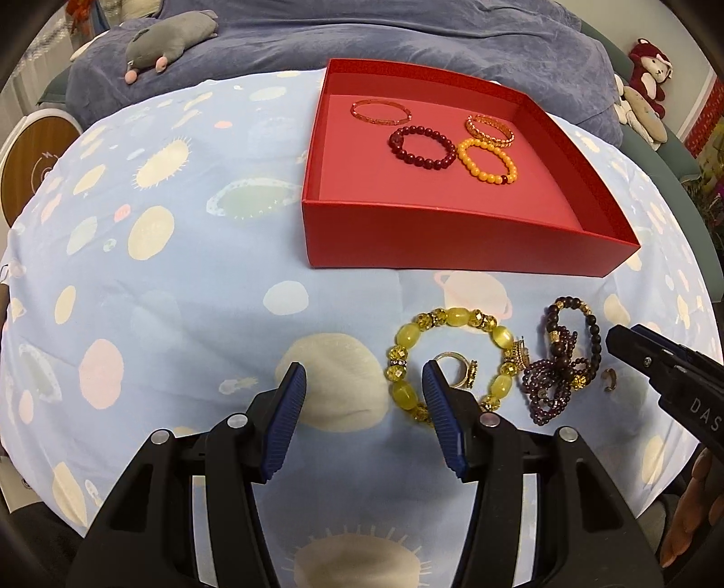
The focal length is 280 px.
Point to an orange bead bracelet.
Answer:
[487,163]

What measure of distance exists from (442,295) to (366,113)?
20.6 cm

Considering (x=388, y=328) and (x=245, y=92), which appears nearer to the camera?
(x=388, y=328)

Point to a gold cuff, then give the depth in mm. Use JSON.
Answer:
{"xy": [490, 129], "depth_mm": 253}

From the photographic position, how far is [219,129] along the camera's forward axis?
0.701 ft

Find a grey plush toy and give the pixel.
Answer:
(167, 38)

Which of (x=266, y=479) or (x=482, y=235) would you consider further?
(x=482, y=235)

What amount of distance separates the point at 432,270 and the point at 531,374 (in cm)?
8.4

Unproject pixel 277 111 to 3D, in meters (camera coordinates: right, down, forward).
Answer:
(-0.088, -0.188, 0.233)

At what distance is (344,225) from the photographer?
0.12 meters

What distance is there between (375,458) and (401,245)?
0.337 feet

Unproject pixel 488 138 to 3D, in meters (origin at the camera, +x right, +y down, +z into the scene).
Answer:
(0.127, -0.158, 0.231)

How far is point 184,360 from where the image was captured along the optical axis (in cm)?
12.2

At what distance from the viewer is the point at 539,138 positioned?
0.23 meters

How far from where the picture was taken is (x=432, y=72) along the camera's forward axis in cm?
22.8

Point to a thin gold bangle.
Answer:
[380,113]

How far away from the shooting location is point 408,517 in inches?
3.88

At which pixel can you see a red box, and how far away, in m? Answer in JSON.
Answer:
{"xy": [452, 244], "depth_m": 0.135}

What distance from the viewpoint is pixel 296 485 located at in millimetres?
102

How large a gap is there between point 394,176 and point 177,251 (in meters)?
0.16

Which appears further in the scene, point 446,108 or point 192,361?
point 446,108

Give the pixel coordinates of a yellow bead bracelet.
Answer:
(452, 362)

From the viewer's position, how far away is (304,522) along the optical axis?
94 millimetres
